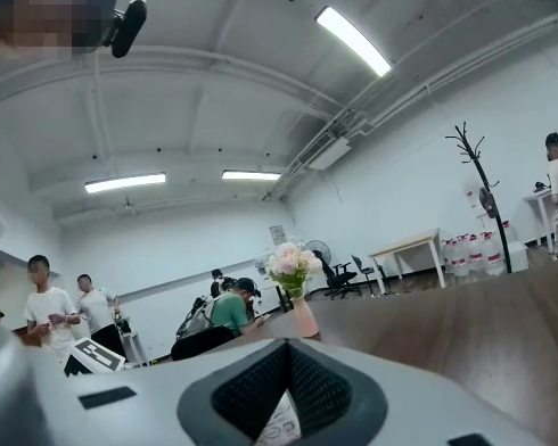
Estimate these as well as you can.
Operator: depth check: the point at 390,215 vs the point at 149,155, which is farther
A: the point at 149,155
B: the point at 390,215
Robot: B
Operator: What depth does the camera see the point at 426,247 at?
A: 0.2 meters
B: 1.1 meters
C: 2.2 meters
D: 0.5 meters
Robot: C
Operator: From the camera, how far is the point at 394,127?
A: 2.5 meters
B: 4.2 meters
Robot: A
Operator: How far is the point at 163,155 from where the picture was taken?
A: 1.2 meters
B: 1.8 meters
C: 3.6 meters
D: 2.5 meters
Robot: D
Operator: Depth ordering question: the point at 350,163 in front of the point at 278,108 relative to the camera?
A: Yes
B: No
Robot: B
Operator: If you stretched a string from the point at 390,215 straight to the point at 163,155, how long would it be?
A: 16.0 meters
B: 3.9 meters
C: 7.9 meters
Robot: B
